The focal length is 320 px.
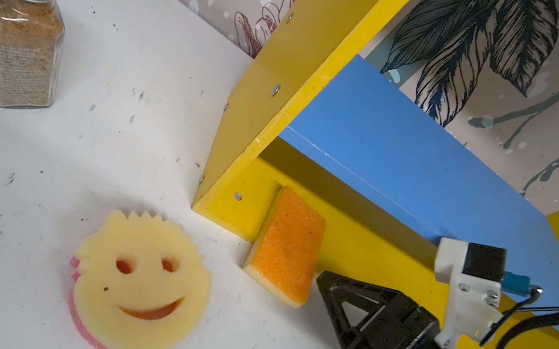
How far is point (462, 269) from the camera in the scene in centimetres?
28.1

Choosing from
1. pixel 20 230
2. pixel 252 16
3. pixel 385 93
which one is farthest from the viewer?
pixel 252 16

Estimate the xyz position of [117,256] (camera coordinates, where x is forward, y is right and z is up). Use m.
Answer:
(0.221, -0.121, -0.057)

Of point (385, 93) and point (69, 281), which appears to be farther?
point (385, 93)

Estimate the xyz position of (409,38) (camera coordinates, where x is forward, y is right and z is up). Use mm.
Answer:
(573, 201, 200)

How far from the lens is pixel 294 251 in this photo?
1.140 feet

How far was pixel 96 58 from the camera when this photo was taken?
345 millimetres

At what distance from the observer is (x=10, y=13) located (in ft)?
0.67

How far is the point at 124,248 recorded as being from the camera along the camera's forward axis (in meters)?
0.23

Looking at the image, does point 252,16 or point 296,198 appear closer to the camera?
point 296,198

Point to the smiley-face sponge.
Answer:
[139,293]

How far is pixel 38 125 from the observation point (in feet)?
0.87

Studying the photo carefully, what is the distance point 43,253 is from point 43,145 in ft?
0.31

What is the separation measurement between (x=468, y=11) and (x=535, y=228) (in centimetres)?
30.8

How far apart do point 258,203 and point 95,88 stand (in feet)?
0.69

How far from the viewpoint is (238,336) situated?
29.0cm

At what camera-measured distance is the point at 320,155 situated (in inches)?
10.27

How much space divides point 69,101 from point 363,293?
32.2 cm
